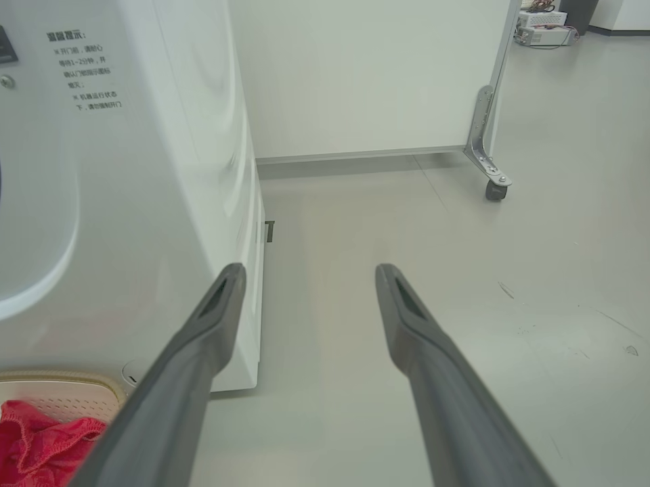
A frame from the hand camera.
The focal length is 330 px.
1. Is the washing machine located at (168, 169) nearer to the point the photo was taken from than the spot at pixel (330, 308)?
yes
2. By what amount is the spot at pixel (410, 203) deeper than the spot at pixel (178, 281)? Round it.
about 0.52 metres
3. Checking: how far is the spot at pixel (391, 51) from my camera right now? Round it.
about 0.74 metres
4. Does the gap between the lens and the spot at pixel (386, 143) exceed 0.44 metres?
yes
